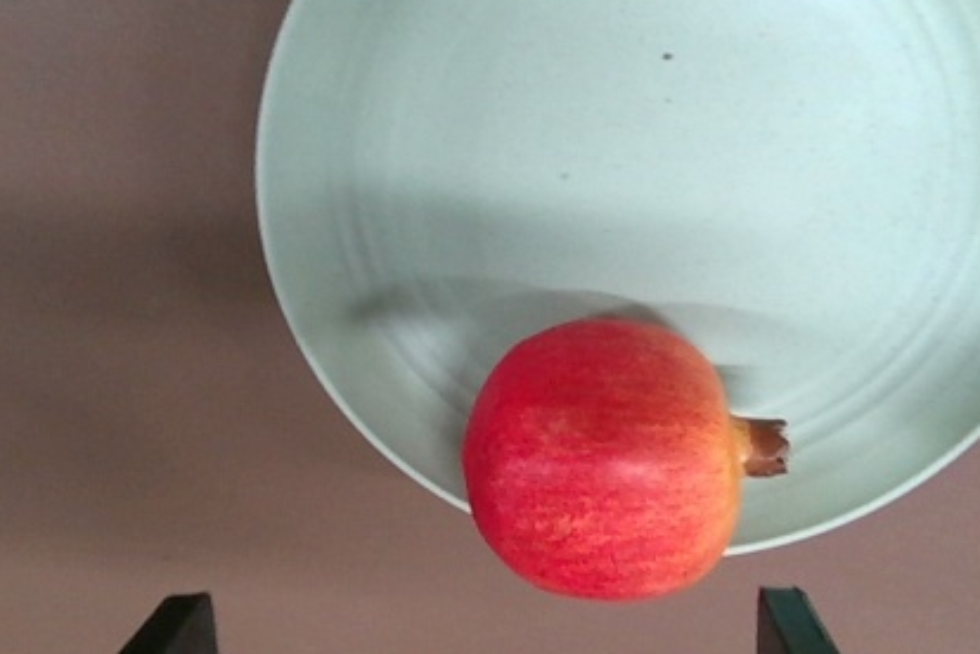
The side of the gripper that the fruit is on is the right.
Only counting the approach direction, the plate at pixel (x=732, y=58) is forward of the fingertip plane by 92 mm.
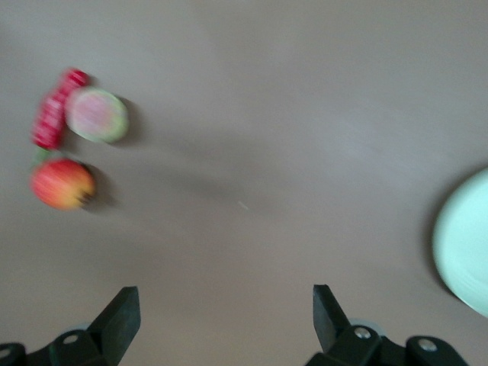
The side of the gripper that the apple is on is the left.
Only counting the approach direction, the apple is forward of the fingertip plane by 274 mm.
